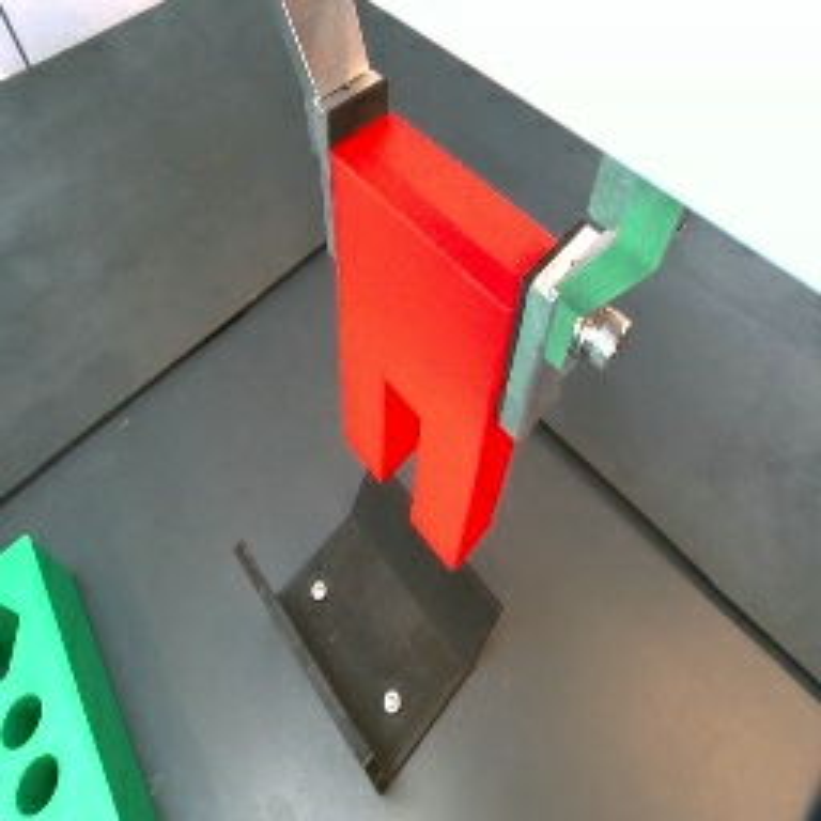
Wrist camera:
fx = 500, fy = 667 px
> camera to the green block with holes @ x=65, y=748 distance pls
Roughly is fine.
27cm, roughly.
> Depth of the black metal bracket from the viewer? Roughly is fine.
I'd say 33cm.
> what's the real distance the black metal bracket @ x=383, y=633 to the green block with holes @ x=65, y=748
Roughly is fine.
18cm or so.
